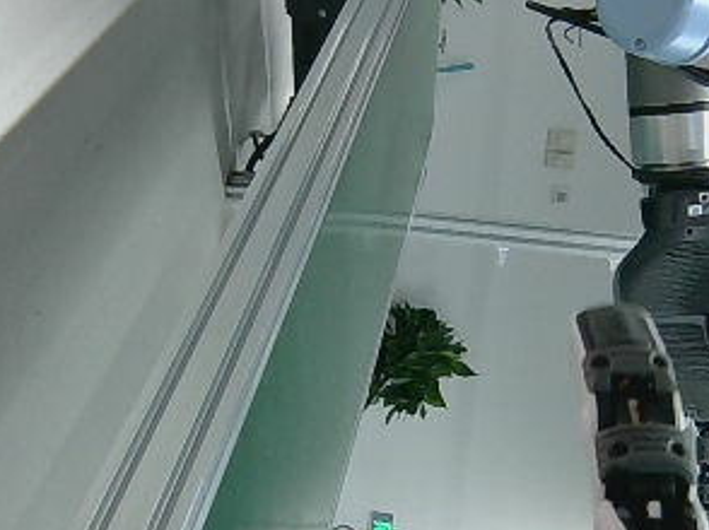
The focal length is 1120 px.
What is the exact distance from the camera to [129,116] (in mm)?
884

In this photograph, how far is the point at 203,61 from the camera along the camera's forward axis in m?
1.062

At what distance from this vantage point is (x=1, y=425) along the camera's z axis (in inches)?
28.02

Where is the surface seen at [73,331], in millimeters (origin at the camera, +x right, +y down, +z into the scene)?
(-201, 48, 814)

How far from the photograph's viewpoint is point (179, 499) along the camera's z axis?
1.392 feet

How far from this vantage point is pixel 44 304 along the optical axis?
0.763 m

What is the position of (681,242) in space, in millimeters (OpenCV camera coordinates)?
(224, -16, 760)

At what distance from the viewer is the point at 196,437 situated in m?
0.452

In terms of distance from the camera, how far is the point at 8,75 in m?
0.681

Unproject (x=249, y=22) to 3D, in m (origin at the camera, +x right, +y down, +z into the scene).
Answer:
(-0.110, -0.255, 1.218)

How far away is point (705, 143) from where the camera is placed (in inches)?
29.49

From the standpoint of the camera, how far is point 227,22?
1133 millimetres
